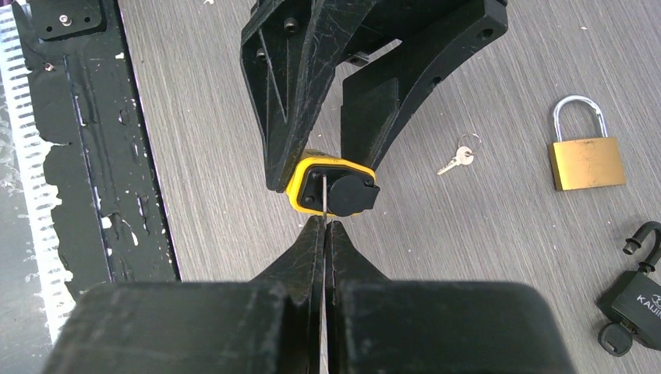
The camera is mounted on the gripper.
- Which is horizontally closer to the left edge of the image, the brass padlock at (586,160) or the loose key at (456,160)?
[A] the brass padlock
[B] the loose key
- [B]
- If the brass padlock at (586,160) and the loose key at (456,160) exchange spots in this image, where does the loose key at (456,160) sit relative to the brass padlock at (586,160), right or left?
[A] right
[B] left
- [A]
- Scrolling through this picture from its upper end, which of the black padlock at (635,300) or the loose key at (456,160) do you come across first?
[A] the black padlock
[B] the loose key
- [B]
